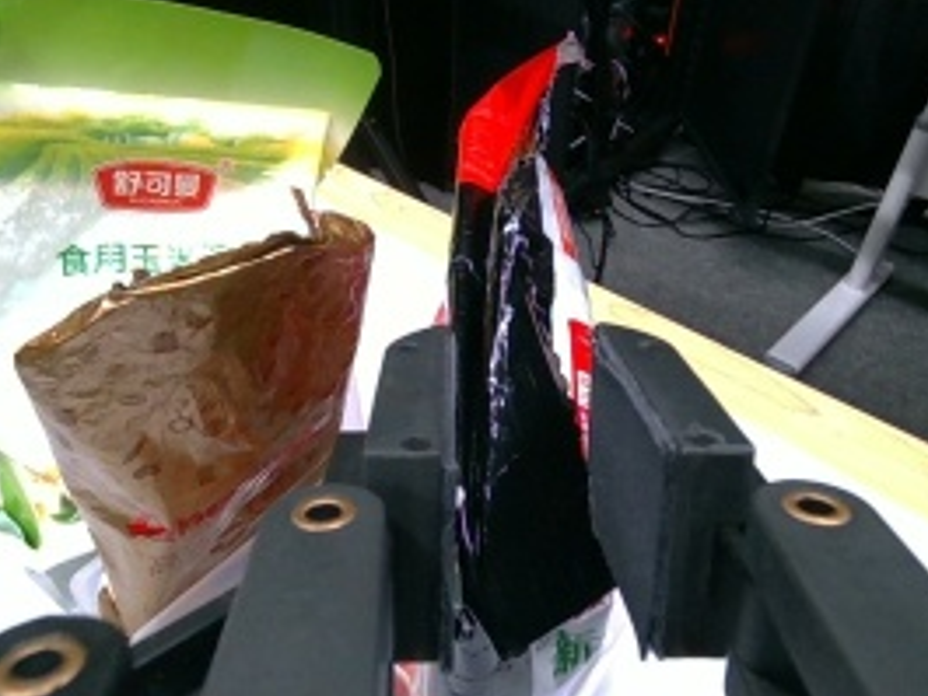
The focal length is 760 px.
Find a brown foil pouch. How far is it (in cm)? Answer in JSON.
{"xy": [187, 372], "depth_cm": 16.9}
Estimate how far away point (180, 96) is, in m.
0.24
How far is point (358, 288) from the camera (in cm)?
20.6
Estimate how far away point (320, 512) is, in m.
0.07
